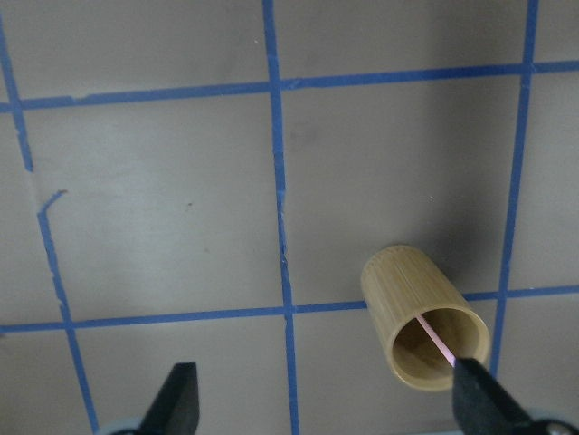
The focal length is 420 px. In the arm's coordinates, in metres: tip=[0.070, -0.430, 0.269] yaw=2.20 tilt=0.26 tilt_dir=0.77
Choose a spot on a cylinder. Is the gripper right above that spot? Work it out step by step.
Cylinder: at (404, 285)
Where the gripper would land: (292, 181)
Error right in the image ≈ 0.098 m
Error up in the image ≈ -0.083 m
Image right, in the arm's axes = (cos(yaw), sin(yaw)) = (cos(2.20), sin(2.20)) = (-0.589, 0.808)
Image up, in the arm's axes = (-sin(yaw), cos(yaw)) = (-0.808, -0.589)
Move = error right * image right + error up * image up = 0.098 * (-0.589, 0.808) + (-0.083) * (-0.808, -0.589) = (0.009, 0.128) m
New position = tip + move = (0.070, -0.430) + (0.009, 0.128) = (0.079, -0.302) m
Distance to move = sqrt(0.009^2 + 0.128^2) = 0.128 m
Lined up (within 0.02 m)? 0.128 >= 0.02, so no
